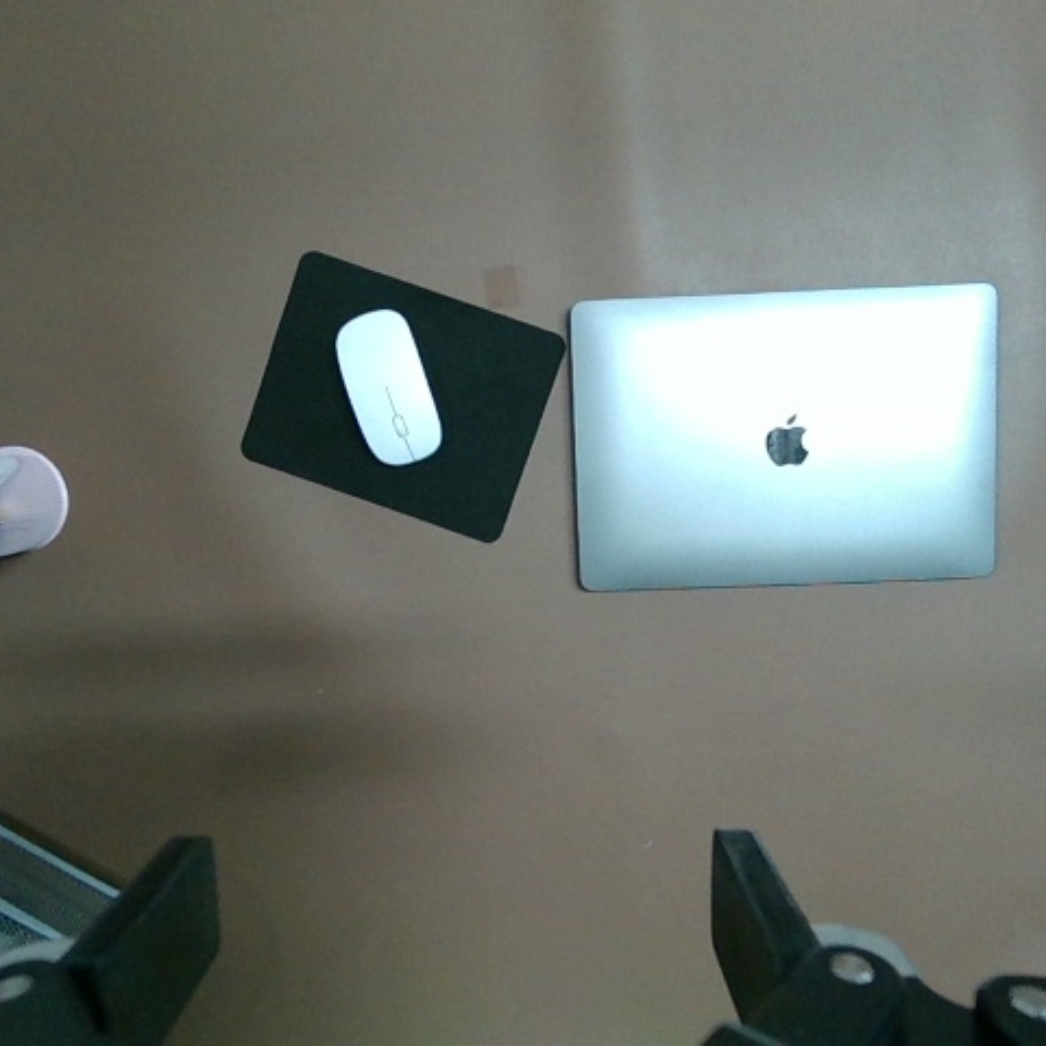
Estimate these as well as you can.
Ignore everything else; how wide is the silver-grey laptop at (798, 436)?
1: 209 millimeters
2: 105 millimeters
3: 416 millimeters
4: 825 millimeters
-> 1
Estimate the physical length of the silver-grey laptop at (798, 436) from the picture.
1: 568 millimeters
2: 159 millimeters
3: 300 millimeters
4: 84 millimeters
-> 3
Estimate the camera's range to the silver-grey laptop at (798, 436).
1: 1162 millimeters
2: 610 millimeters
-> 2
